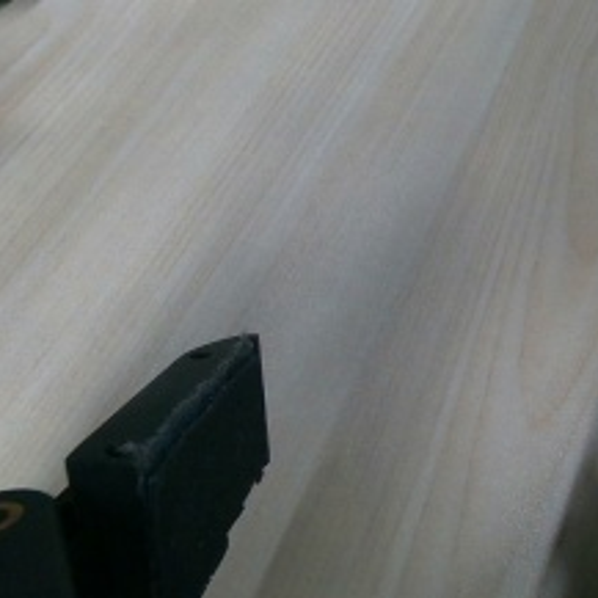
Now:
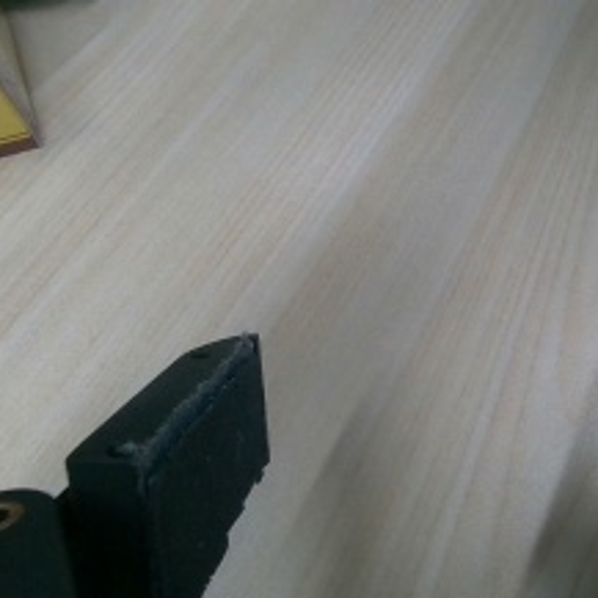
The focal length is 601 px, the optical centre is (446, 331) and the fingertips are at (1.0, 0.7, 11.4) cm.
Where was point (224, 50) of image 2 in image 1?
[170, 52]
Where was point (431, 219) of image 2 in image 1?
[386, 219]
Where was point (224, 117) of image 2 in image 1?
[170, 122]
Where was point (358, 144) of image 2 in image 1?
[310, 144]
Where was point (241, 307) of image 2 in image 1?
[190, 320]
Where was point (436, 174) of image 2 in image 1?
[391, 172]
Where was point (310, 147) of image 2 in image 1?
[259, 149]
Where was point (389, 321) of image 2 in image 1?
[345, 327]
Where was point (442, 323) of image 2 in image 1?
[398, 327]
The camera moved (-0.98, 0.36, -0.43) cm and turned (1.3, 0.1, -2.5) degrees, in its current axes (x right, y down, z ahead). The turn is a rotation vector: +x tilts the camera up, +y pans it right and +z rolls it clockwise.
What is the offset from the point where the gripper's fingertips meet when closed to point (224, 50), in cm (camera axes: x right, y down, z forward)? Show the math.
In image 1: (170, 52)
Lens distortion: small
Without the rotation = (170, 52) rotated by (-1.3, -0.1, 2.5) degrees = (184, 57)
Parallax in x = 184 - 224 = -40 px
Pixels from centre = 184 - 446 = -262 px
Depth = (focal length · move right - pixels from centre · move ahead) / parallax = (601 · (-0.98) - (-262) · (-0.43)) / (-40) = (-588.98 - 112.66) / (-40) = -701.64 / (-40) = 17.5 cm
Right of the camera = (x - centre x) · depth / focal length = (224 - 446) · 17.5 / 601 = -6.5 cm
Down from the camera = (y - centre y) · depth / focal length = (50 - 331) · 17.5 / 601 = -8.2 cm
Offset = (right, down, depth) - fingertips = (-6.5, -8.2, 17.5) - (1.0, 0.7, 11.4) = (-7.5, -8.9, 6.1) cm
Between the fingers? no
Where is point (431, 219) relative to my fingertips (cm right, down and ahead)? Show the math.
In image 1: (386, 219)
Lens distortion: small
Without the rotation = (386, 219) rotated by (-1.3, -0.1, 2.5) degrees = (390, 231)
Parallax in x = 390 - 431 = -41 px
Pixels from centre = 390 - 446 = -56 px
Depth = (focal length · move right - pixels from centre · move ahead) / parallax = (601 · (-0.98) - (-56) · (-0.43)) / (-41) = (-588.98 - 24.08) / (-41) = -613.06 / (-41) = 15.0 cm
Right of the camera = (x - centre x) · depth / focal length = (431 - 446) · 15.0 / 601 = -0.4 cm
Down from the camera = (y - centre y) · depth / focal length = (219 - 331) · 15.0 / 601 = -2.8 cm
Offset = (right, down, depth) - fingertips = (-0.4, -2.8, 15.0) - (1.0, 0.7, 11.4) = (-1.4, -3.5, 3.6) cm
Between the fingers? no
